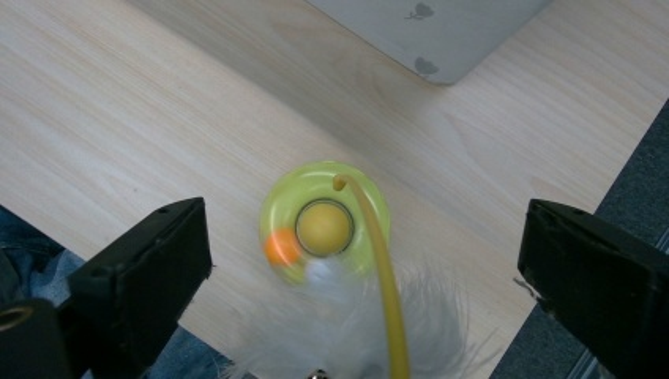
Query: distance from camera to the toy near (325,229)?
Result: 0.211m
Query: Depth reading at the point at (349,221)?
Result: 0.215m
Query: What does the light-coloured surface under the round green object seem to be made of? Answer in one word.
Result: Wood
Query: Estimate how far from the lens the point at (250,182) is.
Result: 0.271m
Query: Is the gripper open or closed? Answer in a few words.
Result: It is open.
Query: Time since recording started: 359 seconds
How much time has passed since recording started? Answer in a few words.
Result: 359 seconds
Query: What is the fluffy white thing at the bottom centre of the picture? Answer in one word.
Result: Feathers
